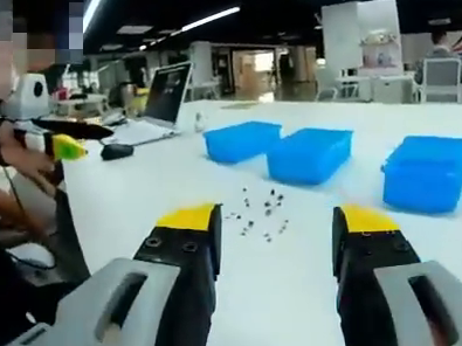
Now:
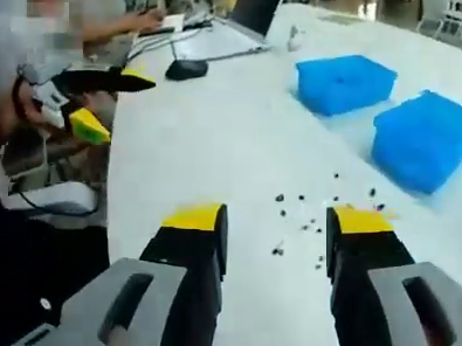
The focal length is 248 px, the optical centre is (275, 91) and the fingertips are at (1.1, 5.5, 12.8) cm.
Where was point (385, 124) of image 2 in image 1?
[273, 153]
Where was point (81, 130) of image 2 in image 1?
[62, 148]
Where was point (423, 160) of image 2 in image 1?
[309, 166]
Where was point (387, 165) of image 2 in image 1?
[282, 177]
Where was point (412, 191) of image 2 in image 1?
[304, 186]
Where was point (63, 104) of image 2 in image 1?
[45, 132]
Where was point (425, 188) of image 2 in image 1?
[313, 182]
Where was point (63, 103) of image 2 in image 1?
[44, 131]
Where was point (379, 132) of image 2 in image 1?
[270, 159]
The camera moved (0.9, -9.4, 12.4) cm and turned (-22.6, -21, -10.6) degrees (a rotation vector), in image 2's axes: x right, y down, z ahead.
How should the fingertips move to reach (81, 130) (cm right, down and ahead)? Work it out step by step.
Same point in image 1: (62, 148)
Lens distortion: too large to triangulate
Estimated depth ≈ 17.9 cm
Right of the camera ≈ -18.4 cm
Down from the camera ≈ 3.7 cm
Offset = (right, down, depth) − fingertips = (-18.4, 3.7, 17.9) − (1.1, 5.5, 12.8) = (-19.5, -1.8, 5.1) cm
Between the fingers? no
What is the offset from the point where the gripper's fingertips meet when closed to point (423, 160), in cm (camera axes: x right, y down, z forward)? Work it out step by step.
Same point in image 1: (309, 166)
Lens distortion: too large to triangulate
Estimated depth ≈ 23.4 cm
Right of the camera ≈ 16.6 cm
Down from the camera ≈ 7.8 cm
Offset = (right, down, depth) − fingertips = (16.6, 7.8, 23.4) − (1.1, 5.5, 12.8) = (15.5, 2.3, 10.6) cm
Between the fingers? no
